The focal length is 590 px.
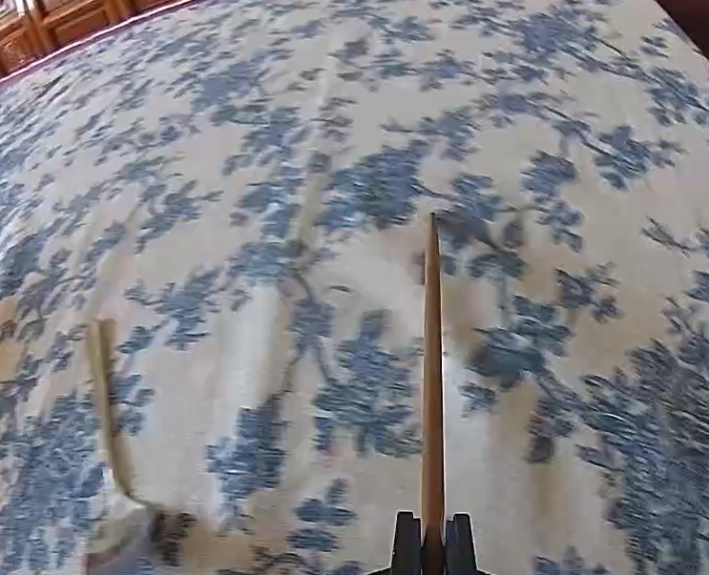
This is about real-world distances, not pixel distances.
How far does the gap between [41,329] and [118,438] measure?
4.07 inches

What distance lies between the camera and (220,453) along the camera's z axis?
19.1cm

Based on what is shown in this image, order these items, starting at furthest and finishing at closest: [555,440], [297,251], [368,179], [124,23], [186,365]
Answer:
[124,23], [368,179], [297,251], [186,365], [555,440]

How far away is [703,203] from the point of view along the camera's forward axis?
0.708 ft

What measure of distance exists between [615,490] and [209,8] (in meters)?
0.656

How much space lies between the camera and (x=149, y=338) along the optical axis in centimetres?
24.1

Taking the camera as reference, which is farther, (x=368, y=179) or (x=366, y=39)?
(x=366, y=39)

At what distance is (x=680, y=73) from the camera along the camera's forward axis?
0.969 feet

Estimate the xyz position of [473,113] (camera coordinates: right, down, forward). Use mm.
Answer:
(60, -94, 300)

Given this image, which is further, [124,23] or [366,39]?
[124,23]

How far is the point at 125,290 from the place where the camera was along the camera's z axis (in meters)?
0.271

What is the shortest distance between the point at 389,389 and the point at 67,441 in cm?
13.5

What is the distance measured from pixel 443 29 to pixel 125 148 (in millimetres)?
238

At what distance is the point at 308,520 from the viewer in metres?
0.165

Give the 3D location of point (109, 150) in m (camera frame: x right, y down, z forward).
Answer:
(-0.179, -0.105, 0.396)

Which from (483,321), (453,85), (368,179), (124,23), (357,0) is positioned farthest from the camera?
(124,23)

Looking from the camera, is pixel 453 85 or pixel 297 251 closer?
pixel 297 251

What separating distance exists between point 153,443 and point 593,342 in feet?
0.523

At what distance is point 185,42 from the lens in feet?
1.771

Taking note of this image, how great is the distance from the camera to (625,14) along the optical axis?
37.0 cm

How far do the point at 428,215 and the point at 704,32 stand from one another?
61.7 centimetres

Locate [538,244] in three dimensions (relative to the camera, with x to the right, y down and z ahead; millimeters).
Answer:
(70, -18, 220)

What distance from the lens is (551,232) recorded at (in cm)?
22.4
